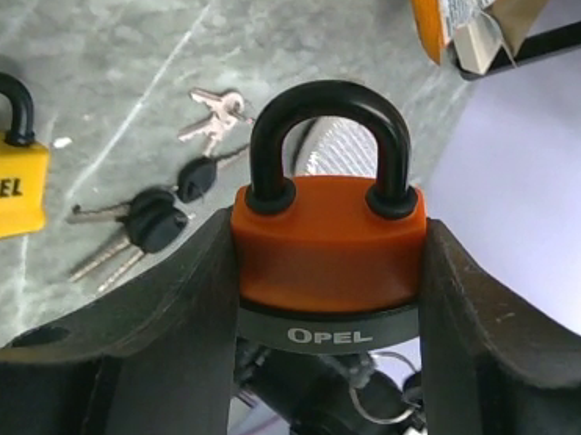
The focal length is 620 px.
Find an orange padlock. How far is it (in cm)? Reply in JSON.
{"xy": [328, 246], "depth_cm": 12.5}
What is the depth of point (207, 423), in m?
0.094
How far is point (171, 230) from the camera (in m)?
0.342
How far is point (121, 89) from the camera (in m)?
0.288
